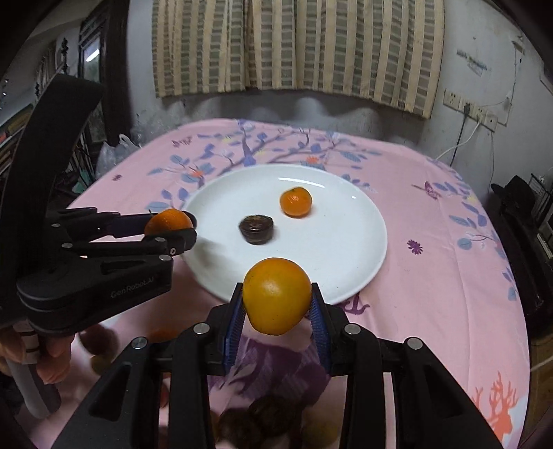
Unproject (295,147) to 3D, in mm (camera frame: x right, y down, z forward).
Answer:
(39, -196, 444)

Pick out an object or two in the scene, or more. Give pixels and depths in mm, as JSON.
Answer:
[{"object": "yellow-orange fruit", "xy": [277, 295], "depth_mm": 96}]

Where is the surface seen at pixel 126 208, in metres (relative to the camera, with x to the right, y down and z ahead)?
(-0.269, -0.047, 0.307)

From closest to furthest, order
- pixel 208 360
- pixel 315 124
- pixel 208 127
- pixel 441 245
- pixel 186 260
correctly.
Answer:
pixel 208 360, pixel 186 260, pixel 441 245, pixel 208 127, pixel 315 124

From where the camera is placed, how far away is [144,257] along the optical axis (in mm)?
92

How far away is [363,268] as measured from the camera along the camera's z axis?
0.211 metres

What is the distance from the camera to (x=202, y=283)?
0.591 feet

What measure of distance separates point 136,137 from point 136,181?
4.037ft

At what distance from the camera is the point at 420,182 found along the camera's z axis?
38.4 cm

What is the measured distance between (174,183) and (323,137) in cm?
37.0

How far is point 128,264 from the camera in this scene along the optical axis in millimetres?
82

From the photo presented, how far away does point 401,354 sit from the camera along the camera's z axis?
0.061 m

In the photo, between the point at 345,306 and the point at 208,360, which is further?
the point at 345,306

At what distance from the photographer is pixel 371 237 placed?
24.2 centimetres

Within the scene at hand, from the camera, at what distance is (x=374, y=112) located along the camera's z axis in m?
0.768

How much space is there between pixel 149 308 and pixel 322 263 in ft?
0.659

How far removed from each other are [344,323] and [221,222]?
9.19 inches

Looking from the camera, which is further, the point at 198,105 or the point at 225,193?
the point at 198,105
